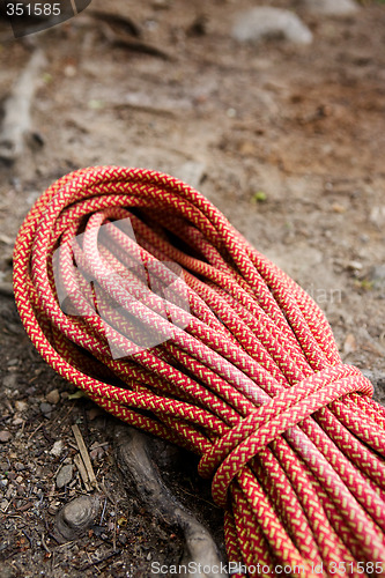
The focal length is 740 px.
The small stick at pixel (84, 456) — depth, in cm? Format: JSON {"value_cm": 47.1}
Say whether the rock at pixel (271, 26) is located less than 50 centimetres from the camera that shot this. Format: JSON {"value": false}
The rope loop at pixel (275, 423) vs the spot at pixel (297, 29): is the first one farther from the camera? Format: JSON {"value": false}
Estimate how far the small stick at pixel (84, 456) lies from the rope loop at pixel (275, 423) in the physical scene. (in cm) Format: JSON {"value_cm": 13.2}
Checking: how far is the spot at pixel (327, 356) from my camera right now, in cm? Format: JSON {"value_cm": 46.3}
